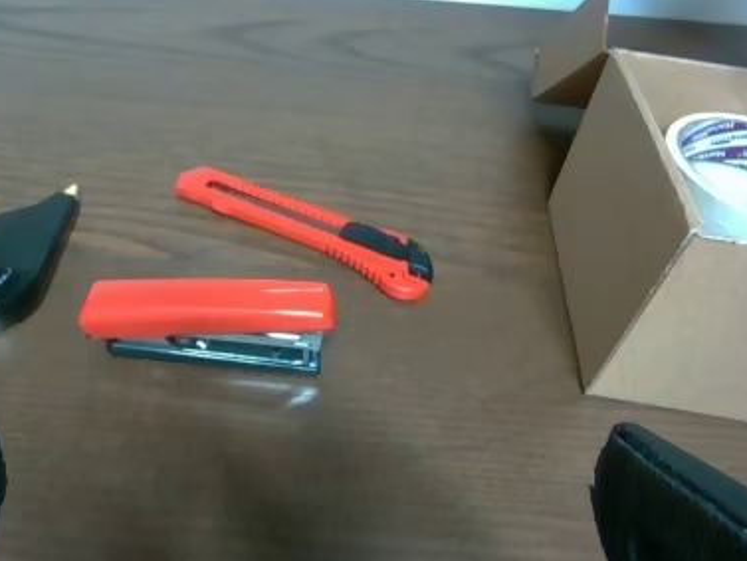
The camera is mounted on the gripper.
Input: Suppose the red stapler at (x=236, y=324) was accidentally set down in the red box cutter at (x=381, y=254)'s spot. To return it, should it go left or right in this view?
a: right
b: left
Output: b
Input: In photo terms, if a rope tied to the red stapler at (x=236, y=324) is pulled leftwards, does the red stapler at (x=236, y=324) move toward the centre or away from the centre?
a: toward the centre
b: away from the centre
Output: b
